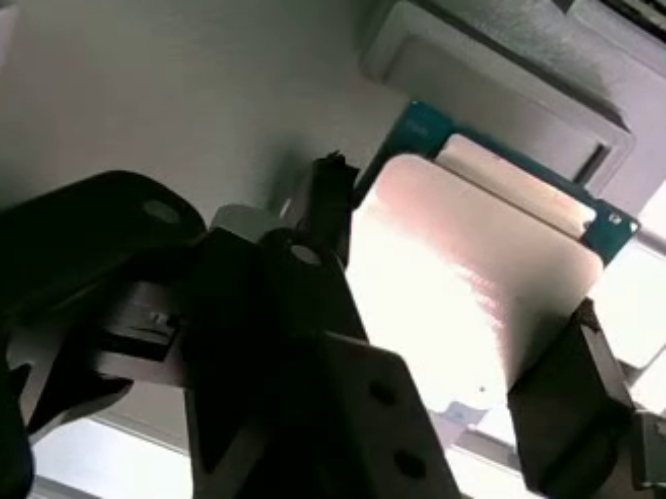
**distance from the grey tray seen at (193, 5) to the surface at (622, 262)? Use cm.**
11.9

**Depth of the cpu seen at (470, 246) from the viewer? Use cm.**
14.2

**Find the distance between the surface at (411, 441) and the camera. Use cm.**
8.4

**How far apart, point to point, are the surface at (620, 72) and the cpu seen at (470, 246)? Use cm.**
6.1

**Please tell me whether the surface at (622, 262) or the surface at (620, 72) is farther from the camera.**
surface at (622, 262)

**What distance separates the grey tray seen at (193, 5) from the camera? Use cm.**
17.2

